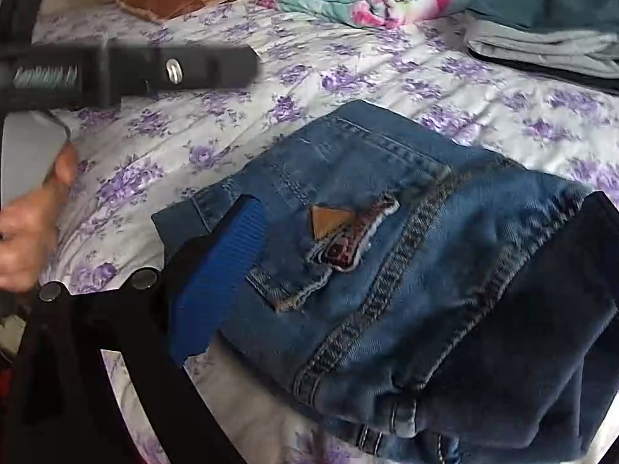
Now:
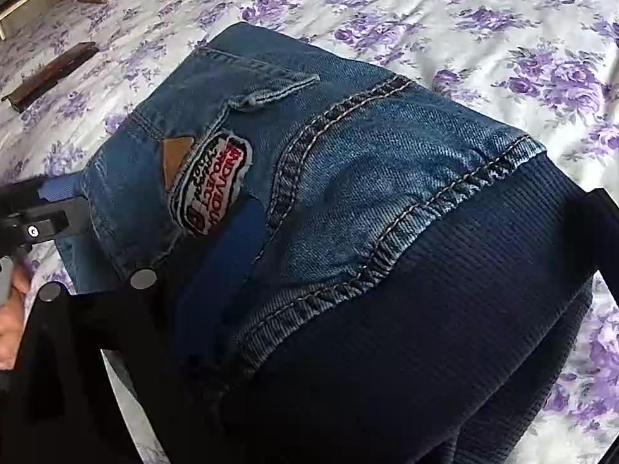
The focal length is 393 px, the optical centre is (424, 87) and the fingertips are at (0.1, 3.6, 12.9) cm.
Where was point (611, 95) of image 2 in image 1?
out of view
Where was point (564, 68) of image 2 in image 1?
[606, 177]
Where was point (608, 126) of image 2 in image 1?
out of view
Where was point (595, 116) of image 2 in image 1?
out of view
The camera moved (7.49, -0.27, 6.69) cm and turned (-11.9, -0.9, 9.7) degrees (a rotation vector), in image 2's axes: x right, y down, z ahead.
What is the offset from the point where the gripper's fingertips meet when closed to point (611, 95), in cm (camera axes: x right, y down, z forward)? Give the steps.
Same point in image 1: out of view, so can't triangulate
Depth by eye ~ 21.6 cm
Right of the camera ~ 11.2 cm
Down from the camera ~ 0.5 cm
Offset = (right, down, depth) - fingertips = (11.2, 0.5, 21.6) - (0.1, 3.6, 12.9) = (11.1, -3.1, 8.7) cm
Between the fingers? no
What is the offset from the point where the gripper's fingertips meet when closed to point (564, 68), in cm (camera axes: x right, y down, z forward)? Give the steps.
Same point in image 1: (606, 177)
Lens distortion: too large to triangulate
Depth by eye ~ 23.9 cm
Right of the camera ~ 9.0 cm
Down from the camera ~ -1.2 cm
Offset = (right, down, depth) - fingertips = (9.0, -1.2, 23.9) - (0.1, 3.6, 12.9) = (8.9, -4.8, 11.0) cm
Between the fingers? no
